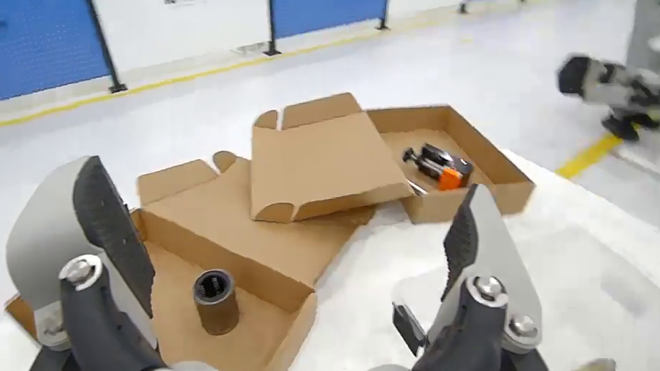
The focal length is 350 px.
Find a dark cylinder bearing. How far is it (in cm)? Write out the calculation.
Position in the image: (214, 289)
Endpoints: (210, 270), (221, 334)
Size in the image = √((221 - 210)² + (334 - 270)²) = 65 px
True size ≈ 8.1 cm
Distance = focal length × true size / size in the image = 350 × 8.1 / 65 = 43.6 cm
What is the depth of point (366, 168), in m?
0.626
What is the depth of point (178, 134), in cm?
210.1
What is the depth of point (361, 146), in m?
0.684
